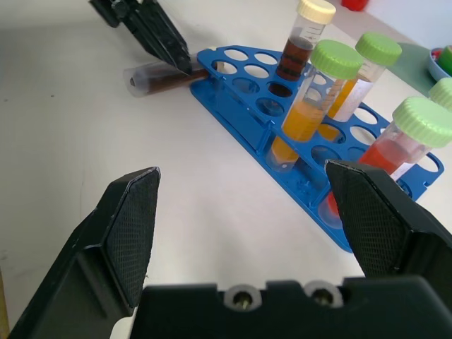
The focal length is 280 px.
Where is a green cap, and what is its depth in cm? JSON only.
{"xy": [333, 58], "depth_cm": 18.6}
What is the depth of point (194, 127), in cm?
27.8
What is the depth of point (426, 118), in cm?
16.1
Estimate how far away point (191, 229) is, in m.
0.21
